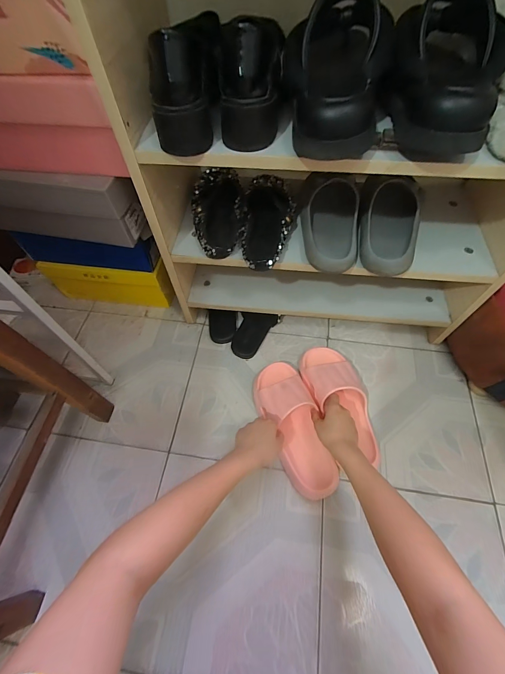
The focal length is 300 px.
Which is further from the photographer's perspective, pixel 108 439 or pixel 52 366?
pixel 108 439

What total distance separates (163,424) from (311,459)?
30.4 cm

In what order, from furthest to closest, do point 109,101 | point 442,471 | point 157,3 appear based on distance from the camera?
point 442,471
point 157,3
point 109,101

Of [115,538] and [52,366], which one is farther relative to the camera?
[52,366]

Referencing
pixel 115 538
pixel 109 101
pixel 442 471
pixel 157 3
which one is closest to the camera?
pixel 115 538

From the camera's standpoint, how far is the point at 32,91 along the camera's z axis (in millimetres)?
385

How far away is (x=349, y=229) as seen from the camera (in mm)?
516

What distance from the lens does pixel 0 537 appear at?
1.294ft

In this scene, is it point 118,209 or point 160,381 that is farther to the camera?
point 160,381

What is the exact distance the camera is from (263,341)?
0.711 metres

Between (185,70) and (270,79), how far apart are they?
0.301ft

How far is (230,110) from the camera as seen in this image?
1.150ft

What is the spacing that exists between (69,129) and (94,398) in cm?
43.6

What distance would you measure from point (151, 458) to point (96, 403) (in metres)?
0.152

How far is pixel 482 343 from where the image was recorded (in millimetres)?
577

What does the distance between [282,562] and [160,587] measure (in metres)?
0.203

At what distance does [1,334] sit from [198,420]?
0.375 meters

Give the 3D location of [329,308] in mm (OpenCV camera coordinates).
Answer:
(182, -67, 706)

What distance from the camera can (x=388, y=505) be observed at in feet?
1.108

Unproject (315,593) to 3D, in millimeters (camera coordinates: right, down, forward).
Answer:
(102, 412, 482)

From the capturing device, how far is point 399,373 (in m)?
0.675

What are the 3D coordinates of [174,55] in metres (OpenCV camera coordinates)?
(-0.080, -0.287, 0.306)

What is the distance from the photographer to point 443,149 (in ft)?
1.038
